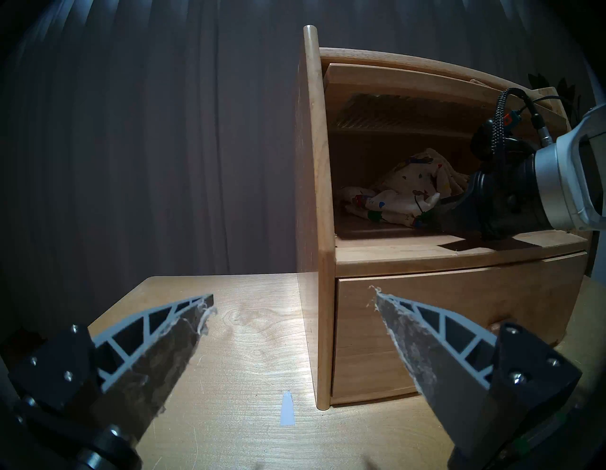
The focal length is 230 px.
**Question:** From where this photo was taken, how far away is point [257, 393]?
**Answer:** 9.8 in

**Question:** Give the 3D distance separating point [422, 264] and point [354, 264].
**Answer:** 2.4 in

**Question:** Depth-wise, which is further back, point [318, 403] or point [422, 264]?
**Answer:** Point [318, 403]

**Question:** Estimate the camera's range to point [354, 264].
**Answer:** 7.4 in

**Question:** Estimate how far from the lens point [401, 115] is.
**Answer:** 11.5 in

**Question:** What is the depth value of point [361, 152]?
**Answer:** 20.3 in

**Question:** How far away from the viewer does point [375, 272] sit?
**Answer:** 7.5 in

**Question:** How much distance lies between point [375, 272] and point [401, 115], point to point?
**Answer:** 9.0 in

